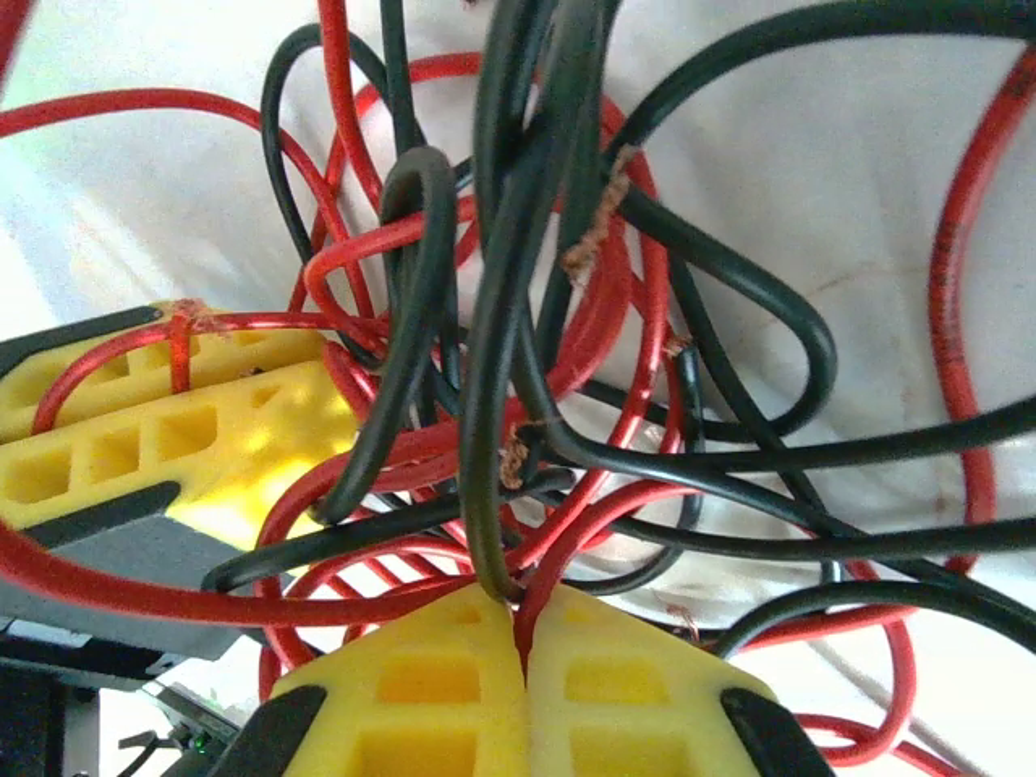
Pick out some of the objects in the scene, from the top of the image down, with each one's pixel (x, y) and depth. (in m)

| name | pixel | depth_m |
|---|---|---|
| brown twine | [577, 261] | 0.073 |
| brown twine | [675, 343] | 0.093 |

